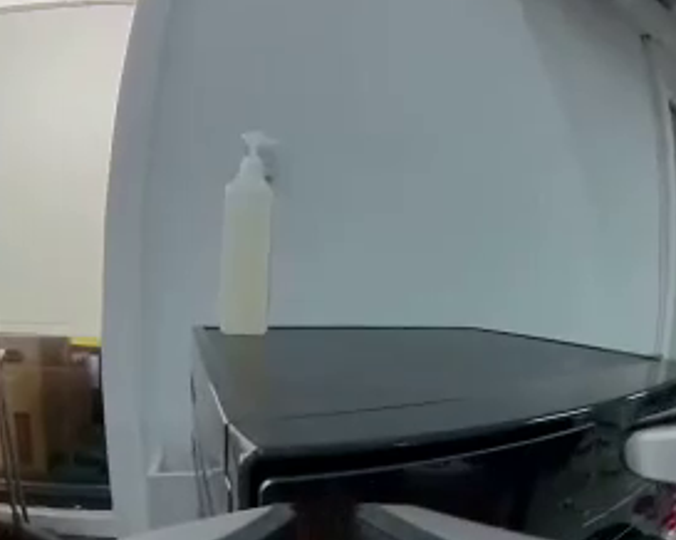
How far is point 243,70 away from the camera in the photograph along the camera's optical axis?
3.129 feet

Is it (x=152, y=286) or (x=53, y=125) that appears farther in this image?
(x=53, y=125)

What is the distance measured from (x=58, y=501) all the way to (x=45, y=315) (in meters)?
0.70

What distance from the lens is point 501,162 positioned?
1.19m

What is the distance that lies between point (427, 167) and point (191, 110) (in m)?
0.67

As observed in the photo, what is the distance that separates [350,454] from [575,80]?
1766 mm

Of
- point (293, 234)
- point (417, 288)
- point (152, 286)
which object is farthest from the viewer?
point (417, 288)

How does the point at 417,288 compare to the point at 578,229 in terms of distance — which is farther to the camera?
the point at 578,229

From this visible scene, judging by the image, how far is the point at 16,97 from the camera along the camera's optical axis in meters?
1.01

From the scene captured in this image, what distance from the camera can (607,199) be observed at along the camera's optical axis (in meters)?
1.37

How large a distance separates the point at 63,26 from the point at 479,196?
5.110 feet

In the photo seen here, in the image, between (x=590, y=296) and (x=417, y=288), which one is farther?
(x=590, y=296)

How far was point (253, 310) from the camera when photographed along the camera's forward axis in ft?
1.66

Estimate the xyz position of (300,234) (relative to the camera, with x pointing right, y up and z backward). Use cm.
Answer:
(-9.6, 9.5, -97.9)

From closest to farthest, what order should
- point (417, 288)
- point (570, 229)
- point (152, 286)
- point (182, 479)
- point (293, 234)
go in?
point (182, 479) → point (152, 286) → point (293, 234) → point (417, 288) → point (570, 229)

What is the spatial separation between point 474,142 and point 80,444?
1.88 meters

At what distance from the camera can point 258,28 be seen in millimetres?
970

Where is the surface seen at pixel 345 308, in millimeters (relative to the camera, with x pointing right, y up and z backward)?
(20, -103, -1005)

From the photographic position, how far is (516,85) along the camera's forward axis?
1229 millimetres

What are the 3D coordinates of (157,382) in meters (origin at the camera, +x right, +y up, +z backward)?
(-0.456, -0.275, -0.851)

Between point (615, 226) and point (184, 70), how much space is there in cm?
164.9

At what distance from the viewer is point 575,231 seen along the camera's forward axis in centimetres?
129.4

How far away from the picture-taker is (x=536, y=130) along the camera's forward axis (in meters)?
1.25
